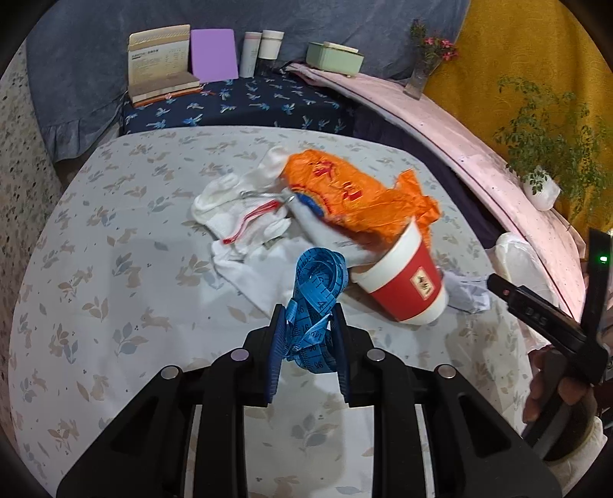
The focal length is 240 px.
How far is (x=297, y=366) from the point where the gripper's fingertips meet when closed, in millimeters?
68

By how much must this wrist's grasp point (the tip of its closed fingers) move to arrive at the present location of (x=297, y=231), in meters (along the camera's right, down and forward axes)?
(-0.008, -0.049, 0.063)

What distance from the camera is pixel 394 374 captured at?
0.06 meters

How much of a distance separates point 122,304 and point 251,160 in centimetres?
24.8

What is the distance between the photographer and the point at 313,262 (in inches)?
5.06

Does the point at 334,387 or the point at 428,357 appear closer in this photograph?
the point at 334,387

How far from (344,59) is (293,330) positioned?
3.089 ft

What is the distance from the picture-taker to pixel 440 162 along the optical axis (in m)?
0.59

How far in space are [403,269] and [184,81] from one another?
73.4 cm

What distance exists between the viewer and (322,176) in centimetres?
20.9

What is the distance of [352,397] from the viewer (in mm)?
63

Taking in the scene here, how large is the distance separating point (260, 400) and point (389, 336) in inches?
6.55

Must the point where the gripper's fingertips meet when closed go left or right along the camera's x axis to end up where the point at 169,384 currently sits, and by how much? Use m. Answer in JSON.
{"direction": "left", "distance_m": 0.043}

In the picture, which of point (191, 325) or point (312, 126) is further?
point (312, 126)

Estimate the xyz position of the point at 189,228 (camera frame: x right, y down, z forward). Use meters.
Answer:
(-0.120, -0.020, 0.218)

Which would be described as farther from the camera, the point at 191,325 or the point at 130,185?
the point at 130,185

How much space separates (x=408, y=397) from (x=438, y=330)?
19.9 centimetres

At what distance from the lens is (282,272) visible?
191mm

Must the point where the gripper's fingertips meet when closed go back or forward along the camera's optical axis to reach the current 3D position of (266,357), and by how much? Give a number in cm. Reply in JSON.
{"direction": "back", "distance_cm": 5.4}

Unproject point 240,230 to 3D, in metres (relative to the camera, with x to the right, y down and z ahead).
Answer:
(-0.057, -0.015, 0.194)

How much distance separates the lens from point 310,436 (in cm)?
13.4

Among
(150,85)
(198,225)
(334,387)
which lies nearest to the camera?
(334,387)

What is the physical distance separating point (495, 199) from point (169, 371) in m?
0.62

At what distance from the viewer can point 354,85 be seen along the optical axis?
0.62m

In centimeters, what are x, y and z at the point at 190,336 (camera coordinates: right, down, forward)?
(-9.1, 6.9, 16.0)

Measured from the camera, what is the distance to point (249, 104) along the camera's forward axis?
0.52 meters

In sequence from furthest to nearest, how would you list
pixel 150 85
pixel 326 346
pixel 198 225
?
pixel 150 85 > pixel 198 225 > pixel 326 346
